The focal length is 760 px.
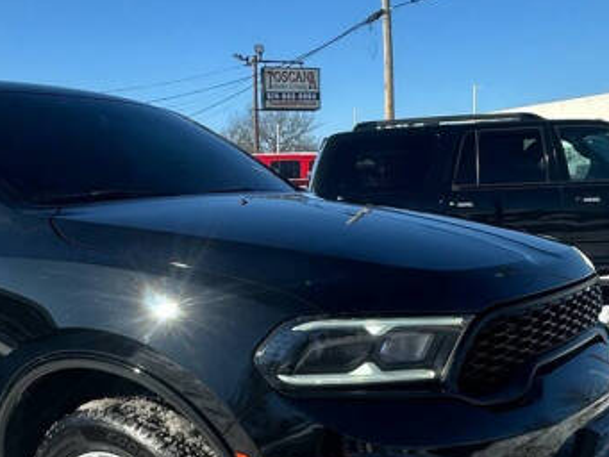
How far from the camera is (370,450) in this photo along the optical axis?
164 cm

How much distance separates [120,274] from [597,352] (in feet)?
4.72

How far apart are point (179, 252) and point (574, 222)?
6.25 m

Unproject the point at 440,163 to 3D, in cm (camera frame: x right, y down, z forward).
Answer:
(130, -61, 760)

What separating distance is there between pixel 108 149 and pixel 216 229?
3.33ft

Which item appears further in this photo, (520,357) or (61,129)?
(61,129)

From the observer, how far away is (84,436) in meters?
1.92

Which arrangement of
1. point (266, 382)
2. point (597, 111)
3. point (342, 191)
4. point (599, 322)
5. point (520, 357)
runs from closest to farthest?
point (266, 382) → point (520, 357) → point (599, 322) → point (342, 191) → point (597, 111)

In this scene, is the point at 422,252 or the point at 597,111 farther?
the point at 597,111

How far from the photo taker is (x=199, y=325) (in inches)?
71.2

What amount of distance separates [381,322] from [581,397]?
0.67 meters

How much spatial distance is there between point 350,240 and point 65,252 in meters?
0.80

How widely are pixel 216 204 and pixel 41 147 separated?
72cm

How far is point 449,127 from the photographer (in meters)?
7.66

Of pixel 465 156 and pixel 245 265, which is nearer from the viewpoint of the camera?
pixel 245 265

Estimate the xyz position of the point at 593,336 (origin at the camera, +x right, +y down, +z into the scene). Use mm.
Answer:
(886, 340, 2414)

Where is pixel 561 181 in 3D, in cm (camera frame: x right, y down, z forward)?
(244, -43, 758)

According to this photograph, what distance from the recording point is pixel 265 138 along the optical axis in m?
66.5

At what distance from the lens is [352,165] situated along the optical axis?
7.65 meters

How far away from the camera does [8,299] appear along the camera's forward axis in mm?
2136

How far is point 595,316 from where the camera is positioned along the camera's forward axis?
2536 mm

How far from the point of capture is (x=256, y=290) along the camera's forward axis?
1.82 m

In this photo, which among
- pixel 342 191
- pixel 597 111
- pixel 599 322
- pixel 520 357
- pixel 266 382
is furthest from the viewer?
pixel 597 111
